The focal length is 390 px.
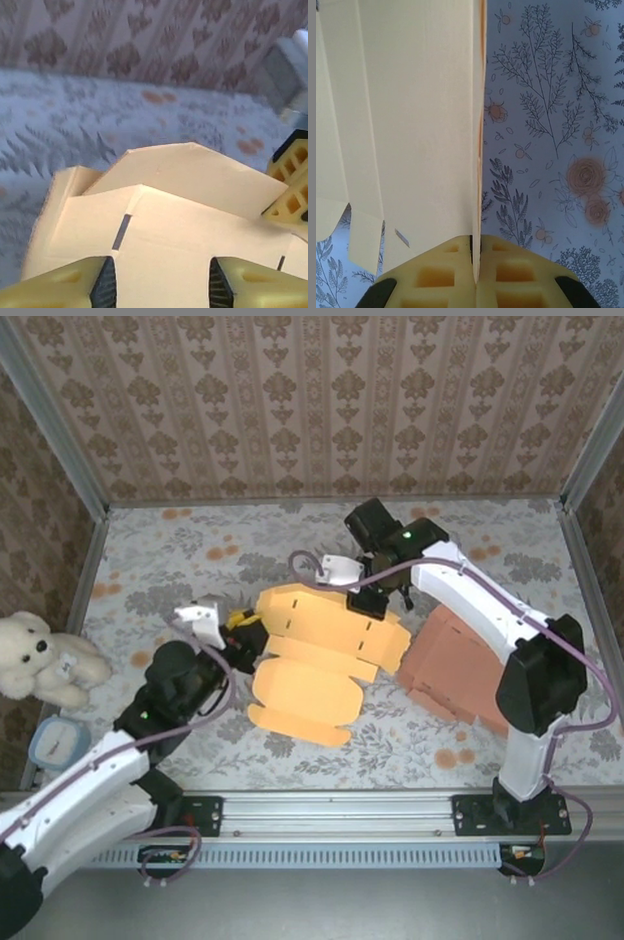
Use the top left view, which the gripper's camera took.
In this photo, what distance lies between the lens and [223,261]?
8.8cm

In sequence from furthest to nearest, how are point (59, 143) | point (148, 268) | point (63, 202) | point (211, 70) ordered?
point (211, 70)
point (59, 143)
point (148, 268)
point (63, 202)

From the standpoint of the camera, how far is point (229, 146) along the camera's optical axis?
0.651 metres

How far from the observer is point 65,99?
561mm

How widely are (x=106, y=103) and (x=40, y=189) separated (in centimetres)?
21.9

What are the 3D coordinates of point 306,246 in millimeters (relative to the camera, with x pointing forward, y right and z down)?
(293, 113, 69)

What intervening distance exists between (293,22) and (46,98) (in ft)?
1.840

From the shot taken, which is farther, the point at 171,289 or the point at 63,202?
the point at 171,289

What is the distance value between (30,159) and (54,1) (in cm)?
25.6

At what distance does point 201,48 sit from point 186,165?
0.594 metres

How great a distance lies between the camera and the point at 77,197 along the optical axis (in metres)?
0.185

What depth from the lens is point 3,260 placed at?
0.341 metres

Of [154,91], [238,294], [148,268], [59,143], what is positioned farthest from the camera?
[154,91]

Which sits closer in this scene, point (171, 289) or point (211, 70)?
point (171, 289)

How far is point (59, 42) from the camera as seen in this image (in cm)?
61.0

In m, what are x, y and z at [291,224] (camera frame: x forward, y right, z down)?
(0.236, 0.082, 0.042)

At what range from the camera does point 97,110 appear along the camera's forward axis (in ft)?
1.888

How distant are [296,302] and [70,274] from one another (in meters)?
0.044

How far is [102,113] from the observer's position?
1.882 ft

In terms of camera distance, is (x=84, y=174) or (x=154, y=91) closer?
(x=84, y=174)

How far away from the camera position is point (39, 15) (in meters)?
0.565

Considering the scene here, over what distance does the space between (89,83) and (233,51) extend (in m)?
0.335

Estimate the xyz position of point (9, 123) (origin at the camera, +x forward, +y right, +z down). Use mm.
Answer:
(475, -176, -38)
